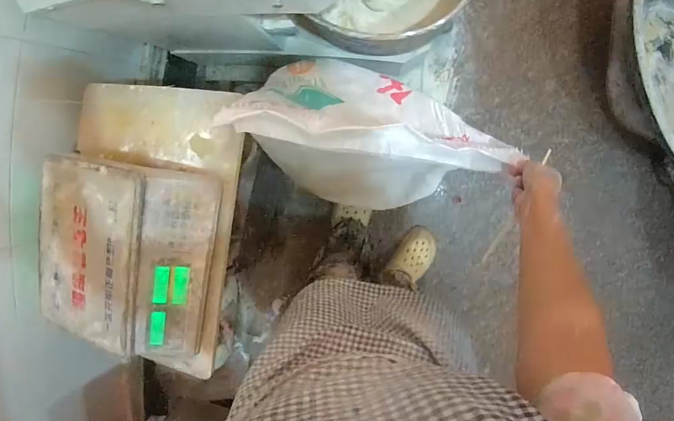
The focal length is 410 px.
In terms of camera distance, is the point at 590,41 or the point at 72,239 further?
the point at 590,41

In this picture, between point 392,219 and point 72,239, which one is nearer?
point 72,239

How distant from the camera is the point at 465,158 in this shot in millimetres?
570

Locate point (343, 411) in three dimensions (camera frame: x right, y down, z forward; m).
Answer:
(0.009, 0.145, 0.269)

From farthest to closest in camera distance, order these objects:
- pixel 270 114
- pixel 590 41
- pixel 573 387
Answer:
pixel 590 41 → pixel 270 114 → pixel 573 387

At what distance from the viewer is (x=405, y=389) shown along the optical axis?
27.4 cm

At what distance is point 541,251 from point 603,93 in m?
0.979

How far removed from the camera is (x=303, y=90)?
70.9 cm

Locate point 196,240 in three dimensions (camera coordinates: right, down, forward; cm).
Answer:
(-22.3, 4.8, 61.9)

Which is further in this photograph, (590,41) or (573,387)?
(590,41)

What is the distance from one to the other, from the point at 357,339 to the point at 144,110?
541 millimetres

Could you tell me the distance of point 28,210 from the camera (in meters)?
0.640

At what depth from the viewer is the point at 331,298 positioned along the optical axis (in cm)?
71.6

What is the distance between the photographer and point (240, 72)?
114.3cm

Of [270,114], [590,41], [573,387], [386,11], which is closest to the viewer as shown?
[573,387]

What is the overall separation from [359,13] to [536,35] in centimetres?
63.0

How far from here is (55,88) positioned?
2.126 feet

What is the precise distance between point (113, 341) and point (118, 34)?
0.679 metres

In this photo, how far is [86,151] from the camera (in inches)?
27.02

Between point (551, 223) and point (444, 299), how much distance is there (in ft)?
2.776

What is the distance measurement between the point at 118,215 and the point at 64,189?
0.123 meters

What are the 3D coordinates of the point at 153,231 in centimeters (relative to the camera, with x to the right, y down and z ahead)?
(-28.0, 3.1, 57.9)

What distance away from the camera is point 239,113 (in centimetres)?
54.2
